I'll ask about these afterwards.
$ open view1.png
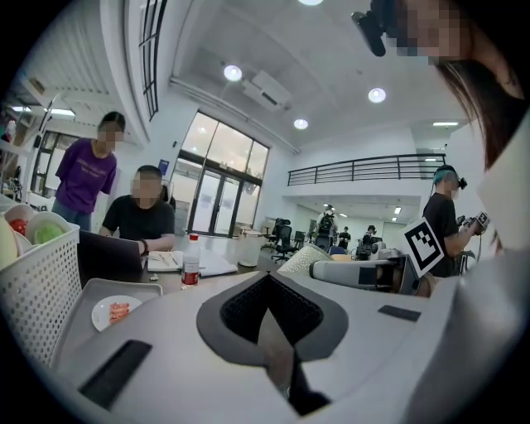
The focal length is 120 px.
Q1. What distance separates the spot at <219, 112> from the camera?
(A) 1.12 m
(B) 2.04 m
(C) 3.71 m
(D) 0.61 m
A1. C

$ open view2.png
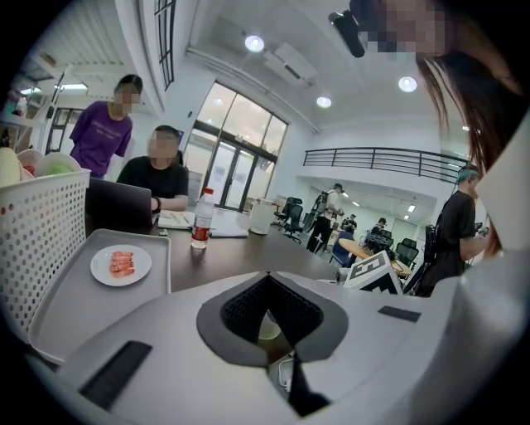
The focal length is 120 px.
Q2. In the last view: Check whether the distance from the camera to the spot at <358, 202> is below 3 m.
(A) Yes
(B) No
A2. B

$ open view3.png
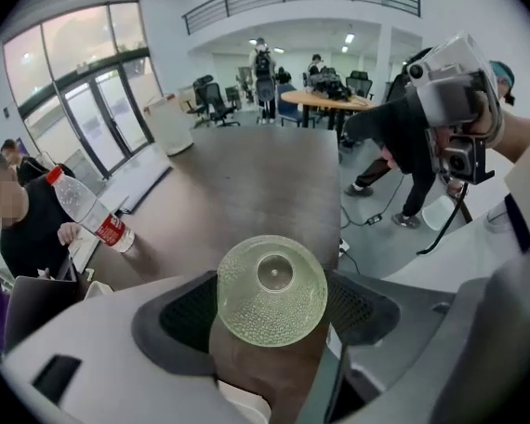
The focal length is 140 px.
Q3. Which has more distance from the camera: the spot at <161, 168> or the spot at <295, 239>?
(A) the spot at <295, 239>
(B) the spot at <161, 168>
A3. B

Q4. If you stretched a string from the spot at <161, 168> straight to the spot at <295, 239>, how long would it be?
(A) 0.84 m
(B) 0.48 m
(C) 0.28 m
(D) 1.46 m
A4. B

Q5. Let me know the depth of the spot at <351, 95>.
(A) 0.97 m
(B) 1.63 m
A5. A

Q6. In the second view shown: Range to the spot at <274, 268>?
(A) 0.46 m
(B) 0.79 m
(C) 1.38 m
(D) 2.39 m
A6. A

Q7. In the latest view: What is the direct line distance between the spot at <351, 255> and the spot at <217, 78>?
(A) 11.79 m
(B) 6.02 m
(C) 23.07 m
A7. B

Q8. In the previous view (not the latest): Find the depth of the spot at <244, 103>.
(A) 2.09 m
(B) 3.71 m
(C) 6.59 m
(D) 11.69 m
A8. B

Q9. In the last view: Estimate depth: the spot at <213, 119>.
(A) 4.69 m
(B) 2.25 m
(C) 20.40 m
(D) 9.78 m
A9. B

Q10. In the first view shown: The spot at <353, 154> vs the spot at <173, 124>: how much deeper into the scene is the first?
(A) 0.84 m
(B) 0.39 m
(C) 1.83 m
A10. A

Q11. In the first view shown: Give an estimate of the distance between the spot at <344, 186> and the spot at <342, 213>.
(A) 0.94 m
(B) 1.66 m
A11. B

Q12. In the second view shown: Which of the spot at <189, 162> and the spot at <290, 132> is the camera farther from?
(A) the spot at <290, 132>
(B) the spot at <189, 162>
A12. A

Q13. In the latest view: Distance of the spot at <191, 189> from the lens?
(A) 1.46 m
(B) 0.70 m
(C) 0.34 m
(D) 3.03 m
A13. C

